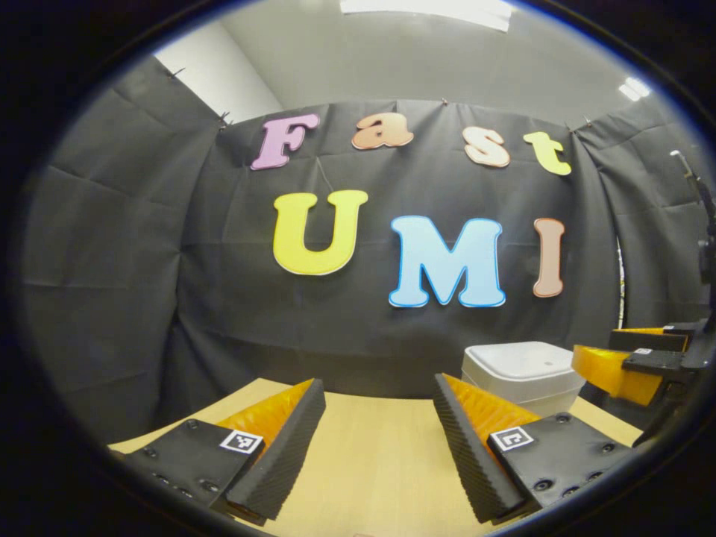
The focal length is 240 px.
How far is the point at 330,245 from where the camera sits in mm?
830

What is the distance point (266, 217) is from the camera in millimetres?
877

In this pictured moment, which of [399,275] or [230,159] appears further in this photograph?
[230,159]

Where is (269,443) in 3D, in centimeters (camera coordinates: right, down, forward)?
(-3.9, 8.1, 6.8)

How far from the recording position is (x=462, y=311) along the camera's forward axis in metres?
0.719

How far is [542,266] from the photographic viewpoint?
699 mm

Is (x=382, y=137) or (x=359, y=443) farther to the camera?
(x=382, y=137)

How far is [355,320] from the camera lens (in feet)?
2.544

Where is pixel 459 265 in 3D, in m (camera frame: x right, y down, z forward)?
(0.337, -0.011, 0.742)

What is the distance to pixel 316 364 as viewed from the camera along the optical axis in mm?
771

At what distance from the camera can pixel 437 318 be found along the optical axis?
72.9cm

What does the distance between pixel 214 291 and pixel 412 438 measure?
0.909 m

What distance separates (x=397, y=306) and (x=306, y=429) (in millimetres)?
680

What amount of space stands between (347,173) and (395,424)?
0.997m

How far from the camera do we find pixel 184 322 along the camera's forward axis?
0.841 meters

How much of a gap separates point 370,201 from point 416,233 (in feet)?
0.710

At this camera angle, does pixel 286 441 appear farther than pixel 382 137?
No

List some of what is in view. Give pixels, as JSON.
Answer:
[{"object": "bin", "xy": [524, 373]}, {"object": "black stand", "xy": [711, 253]}, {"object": "table", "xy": [377, 462]}]
